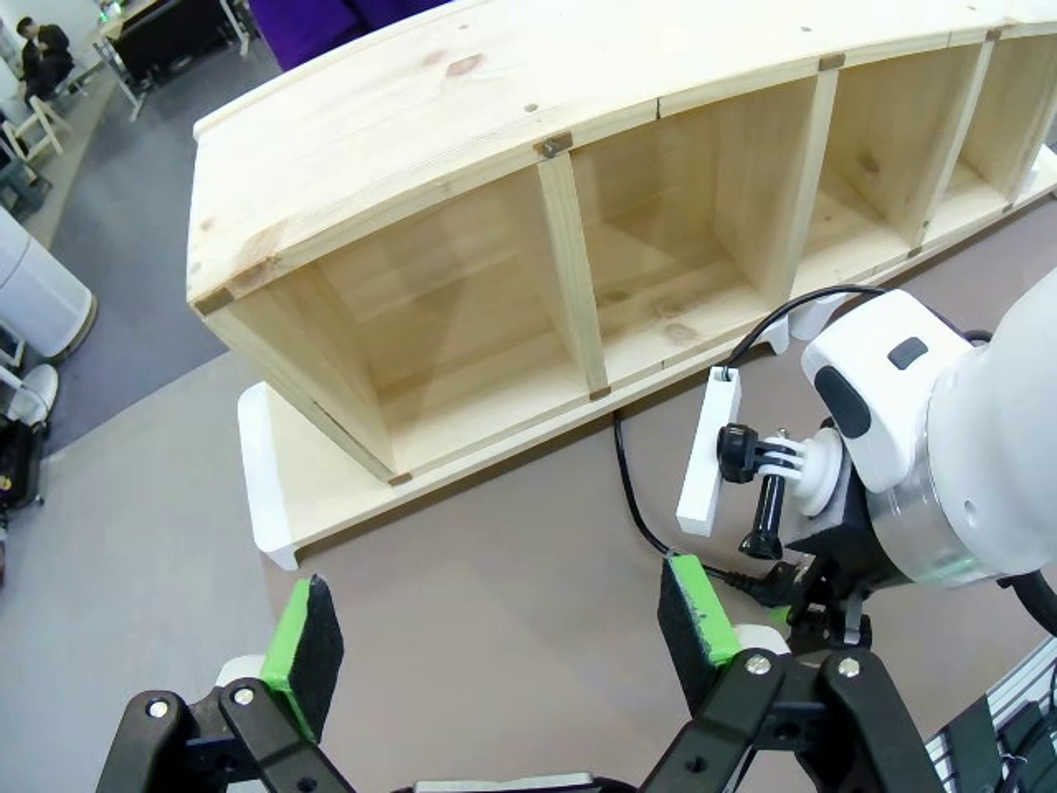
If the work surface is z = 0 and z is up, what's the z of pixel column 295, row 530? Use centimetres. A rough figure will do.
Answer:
5 cm
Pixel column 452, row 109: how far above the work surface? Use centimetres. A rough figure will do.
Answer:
34 cm
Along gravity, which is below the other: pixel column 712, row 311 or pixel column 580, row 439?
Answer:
pixel column 580, row 439
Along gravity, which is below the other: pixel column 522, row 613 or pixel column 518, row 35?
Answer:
pixel column 522, row 613
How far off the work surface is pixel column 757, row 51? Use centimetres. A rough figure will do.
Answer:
34 cm
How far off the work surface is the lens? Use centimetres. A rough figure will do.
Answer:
52 cm
